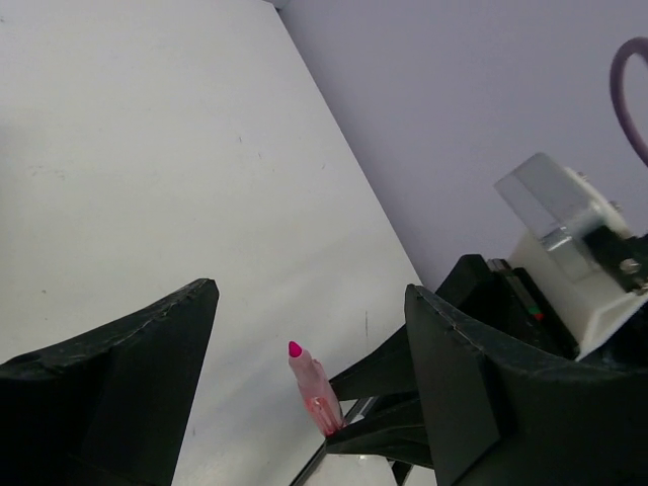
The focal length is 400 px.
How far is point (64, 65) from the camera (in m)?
0.415
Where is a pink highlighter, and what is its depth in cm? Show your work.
Pixel: (320, 400)
Endpoints: (301, 392), (327, 379)
Apparent size = √((327 − 301)² + (392 − 379)²) = 29 px
True size ≈ 1.5 cm
Depth = focal length × true size ÷ apparent size = 400 × 1.5 ÷ 29 = 20.7 cm
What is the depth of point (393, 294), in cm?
70.9
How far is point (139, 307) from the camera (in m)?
0.374
